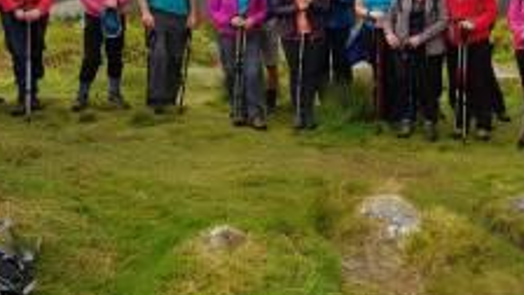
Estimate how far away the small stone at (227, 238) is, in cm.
605.5
